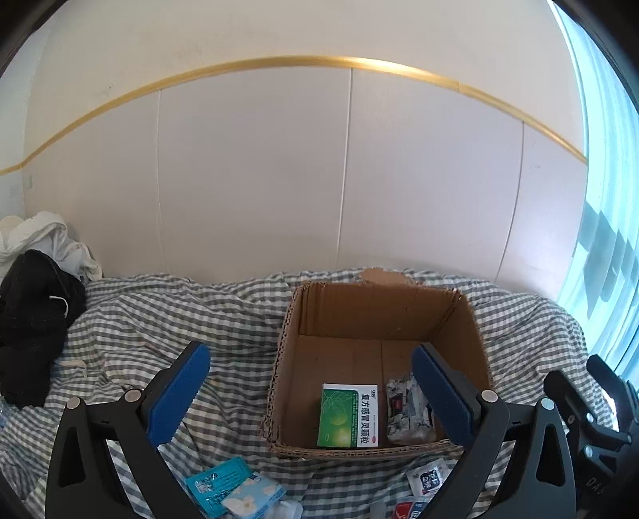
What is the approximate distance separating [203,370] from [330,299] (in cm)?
27.8

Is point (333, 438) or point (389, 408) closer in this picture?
point (333, 438)

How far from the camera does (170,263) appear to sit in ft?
1.711

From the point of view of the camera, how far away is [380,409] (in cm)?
34.2

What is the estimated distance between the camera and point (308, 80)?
0.337 metres

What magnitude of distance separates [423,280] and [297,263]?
0.248 m

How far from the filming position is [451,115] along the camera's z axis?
33.6 centimetres

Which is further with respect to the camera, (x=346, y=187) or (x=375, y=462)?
(x=346, y=187)

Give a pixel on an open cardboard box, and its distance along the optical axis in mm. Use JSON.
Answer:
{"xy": [459, 315], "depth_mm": 337}

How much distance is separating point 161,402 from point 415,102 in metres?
0.507

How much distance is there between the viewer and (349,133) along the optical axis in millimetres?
378

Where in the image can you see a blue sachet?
(215, 481)

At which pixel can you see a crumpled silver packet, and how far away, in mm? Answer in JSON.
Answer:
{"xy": [407, 407], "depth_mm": 306}

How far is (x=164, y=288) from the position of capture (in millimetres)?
460

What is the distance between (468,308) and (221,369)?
1.371ft

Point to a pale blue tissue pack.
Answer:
[251,496]

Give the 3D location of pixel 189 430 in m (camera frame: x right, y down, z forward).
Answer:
(-0.184, 0.238, 0.285)

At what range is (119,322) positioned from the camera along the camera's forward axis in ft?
1.217

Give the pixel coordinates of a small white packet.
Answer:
[427, 477]

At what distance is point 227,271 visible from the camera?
51.8 centimetres

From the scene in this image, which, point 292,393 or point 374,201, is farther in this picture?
point 374,201

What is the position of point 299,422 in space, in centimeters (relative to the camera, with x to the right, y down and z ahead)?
(-1.8, 23.4, 33.6)
